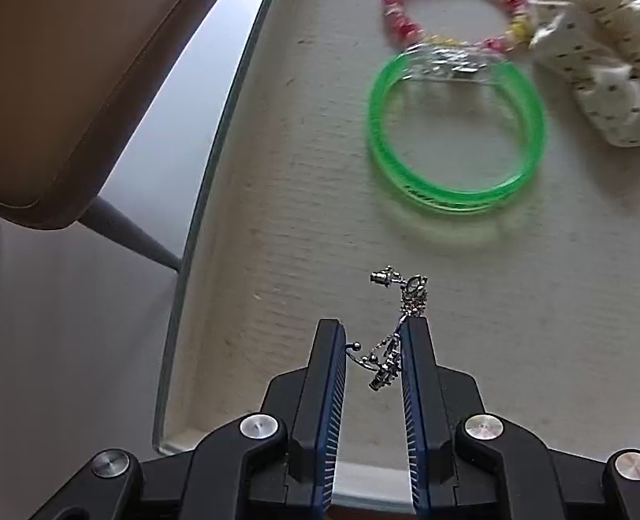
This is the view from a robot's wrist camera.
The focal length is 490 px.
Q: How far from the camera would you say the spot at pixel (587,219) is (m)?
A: 0.191 m.
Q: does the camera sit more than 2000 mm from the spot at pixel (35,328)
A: no
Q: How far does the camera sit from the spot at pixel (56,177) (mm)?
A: 344 mm, roughly.
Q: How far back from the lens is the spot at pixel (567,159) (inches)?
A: Its depth is about 7.7 in.
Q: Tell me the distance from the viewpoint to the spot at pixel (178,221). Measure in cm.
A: 79.4 cm.
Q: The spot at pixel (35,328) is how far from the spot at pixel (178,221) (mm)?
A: I get 341 mm.
